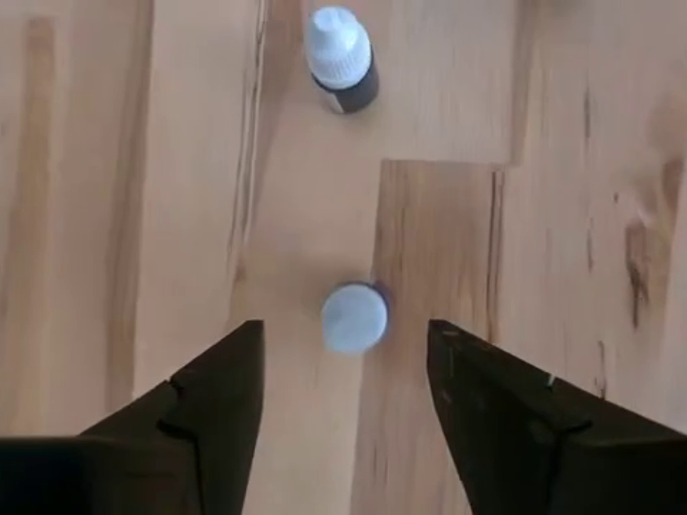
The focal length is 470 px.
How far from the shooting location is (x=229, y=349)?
8.6cm

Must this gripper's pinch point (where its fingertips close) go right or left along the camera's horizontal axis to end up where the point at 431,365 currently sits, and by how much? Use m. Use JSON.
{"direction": "right", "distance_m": 0.018}

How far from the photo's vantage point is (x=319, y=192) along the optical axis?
6.24 inches

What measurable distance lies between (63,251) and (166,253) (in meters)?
0.05

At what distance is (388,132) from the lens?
0.15 m

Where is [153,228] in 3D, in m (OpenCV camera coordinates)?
(-0.071, -0.011, 0.167)

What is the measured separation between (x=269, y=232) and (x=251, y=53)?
0.06m

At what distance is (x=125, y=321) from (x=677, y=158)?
19.0cm

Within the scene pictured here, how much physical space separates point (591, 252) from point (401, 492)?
98 millimetres

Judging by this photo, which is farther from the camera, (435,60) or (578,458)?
(435,60)

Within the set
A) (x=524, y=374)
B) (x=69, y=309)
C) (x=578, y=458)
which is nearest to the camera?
(x=578, y=458)

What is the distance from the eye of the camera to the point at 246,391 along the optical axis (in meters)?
0.08

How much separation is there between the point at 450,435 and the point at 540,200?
8.5 centimetres

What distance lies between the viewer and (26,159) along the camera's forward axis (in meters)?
0.17

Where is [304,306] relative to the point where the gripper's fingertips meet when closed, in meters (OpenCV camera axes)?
(-0.015, -0.002, 0.050)

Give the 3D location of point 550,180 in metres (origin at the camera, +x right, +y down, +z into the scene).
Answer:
(0.063, -0.023, 0.148)

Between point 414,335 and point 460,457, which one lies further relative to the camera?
point 414,335

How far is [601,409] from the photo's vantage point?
0.07 meters

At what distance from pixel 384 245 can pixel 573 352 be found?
0.218 ft

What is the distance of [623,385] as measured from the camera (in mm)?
147

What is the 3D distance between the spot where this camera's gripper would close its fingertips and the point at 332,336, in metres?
0.01

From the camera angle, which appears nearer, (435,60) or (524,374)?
(524,374)

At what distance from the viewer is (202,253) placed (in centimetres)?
16.5

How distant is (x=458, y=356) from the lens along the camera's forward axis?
3.48 inches

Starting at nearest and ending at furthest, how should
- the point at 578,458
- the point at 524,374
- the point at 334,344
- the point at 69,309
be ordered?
the point at 578,458 → the point at 524,374 → the point at 334,344 → the point at 69,309

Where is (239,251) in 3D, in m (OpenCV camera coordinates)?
(-0.037, -0.002, 0.163)

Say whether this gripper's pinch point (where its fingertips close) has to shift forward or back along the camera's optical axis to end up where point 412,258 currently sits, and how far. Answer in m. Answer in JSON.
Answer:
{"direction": "forward", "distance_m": 0.045}
